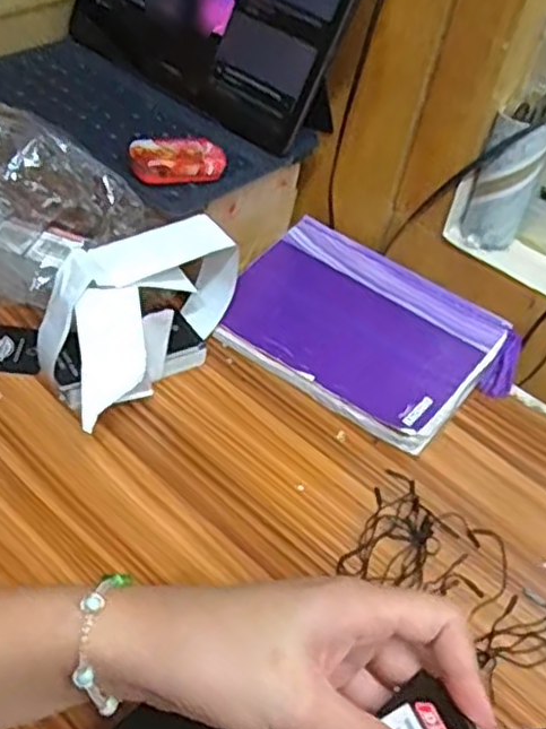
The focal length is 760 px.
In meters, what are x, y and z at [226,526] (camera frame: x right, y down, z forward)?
(-0.031, 0.105, 0.494)

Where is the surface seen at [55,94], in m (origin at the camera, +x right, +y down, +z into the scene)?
(-0.183, -0.228, 0.631)

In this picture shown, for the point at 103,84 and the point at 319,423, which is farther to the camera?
the point at 103,84

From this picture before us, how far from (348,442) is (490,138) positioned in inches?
9.68

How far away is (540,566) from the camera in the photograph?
0.495 m

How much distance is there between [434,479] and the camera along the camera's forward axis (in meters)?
0.535

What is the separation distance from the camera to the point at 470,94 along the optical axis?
0.555m

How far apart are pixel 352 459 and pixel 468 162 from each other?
23.8cm

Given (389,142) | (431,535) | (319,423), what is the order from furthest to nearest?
(389,142) > (319,423) > (431,535)

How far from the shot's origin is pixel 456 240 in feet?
2.064

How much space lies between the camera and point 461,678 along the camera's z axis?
0.278 metres

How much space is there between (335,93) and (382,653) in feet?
1.429

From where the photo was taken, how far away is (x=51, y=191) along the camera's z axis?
49.8 centimetres

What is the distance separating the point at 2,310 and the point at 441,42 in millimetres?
383

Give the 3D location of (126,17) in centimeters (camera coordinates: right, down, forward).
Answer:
(-13.3, -31.3, 68.1)

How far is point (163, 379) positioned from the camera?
557mm

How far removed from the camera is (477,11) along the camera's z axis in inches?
20.74

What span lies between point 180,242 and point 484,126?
0.772ft

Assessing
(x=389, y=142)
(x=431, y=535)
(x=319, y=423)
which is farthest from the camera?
(x=389, y=142)

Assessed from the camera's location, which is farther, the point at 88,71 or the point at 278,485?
the point at 88,71

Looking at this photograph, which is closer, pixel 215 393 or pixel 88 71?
pixel 215 393

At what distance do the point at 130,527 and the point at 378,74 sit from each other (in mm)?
387

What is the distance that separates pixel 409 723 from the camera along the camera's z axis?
0.283 m
